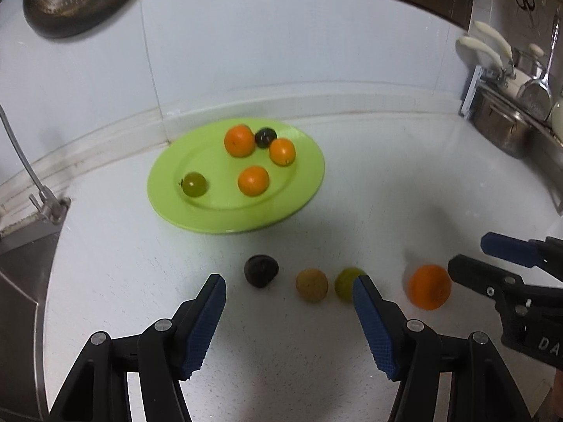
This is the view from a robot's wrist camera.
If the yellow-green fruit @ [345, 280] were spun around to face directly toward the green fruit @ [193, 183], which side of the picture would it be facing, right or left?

Left.

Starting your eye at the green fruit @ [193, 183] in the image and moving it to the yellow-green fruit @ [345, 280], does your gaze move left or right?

Right.

